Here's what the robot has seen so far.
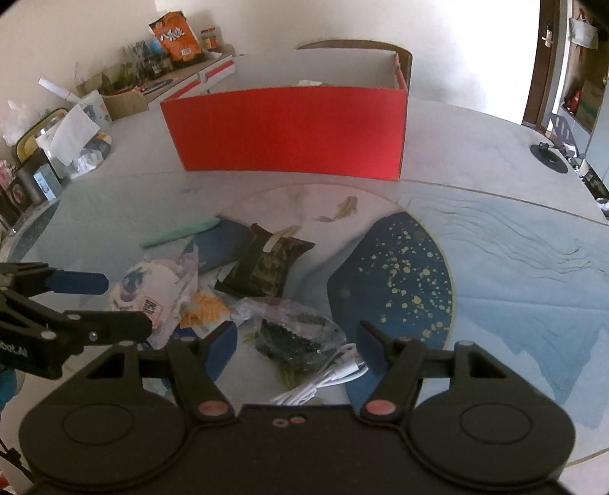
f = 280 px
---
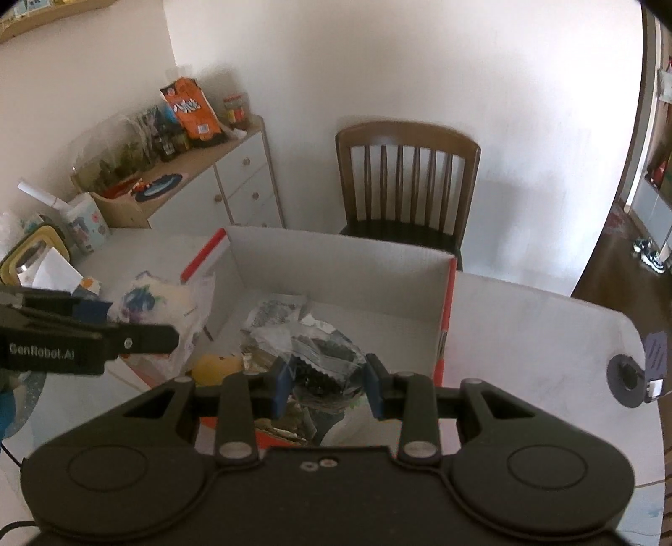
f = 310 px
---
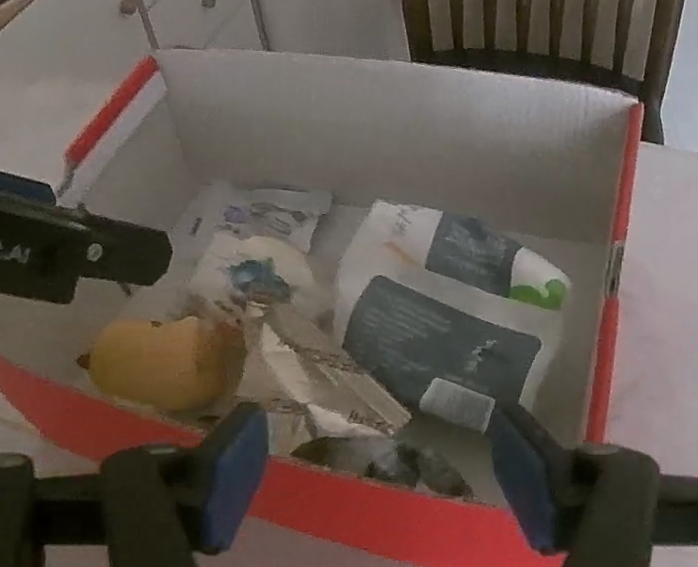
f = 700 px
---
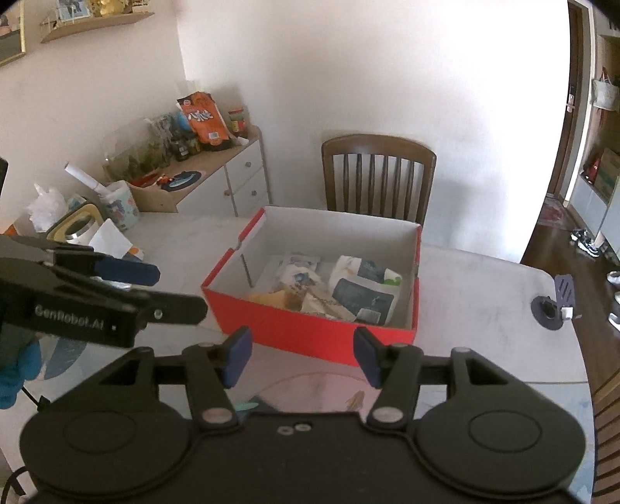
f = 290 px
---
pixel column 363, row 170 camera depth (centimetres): 114
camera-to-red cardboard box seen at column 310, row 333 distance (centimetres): 35
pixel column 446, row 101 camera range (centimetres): 84
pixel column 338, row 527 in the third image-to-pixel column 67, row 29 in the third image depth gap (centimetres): 49
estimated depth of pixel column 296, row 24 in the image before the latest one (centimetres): 124
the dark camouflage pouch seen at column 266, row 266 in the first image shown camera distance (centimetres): 20
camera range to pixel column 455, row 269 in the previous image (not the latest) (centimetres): 32
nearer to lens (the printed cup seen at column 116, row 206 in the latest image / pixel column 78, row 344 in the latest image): pixel column 78, row 344 in the latest image
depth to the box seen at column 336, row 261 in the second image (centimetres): 35
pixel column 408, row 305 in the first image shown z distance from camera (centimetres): 20
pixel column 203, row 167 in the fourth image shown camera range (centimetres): 93
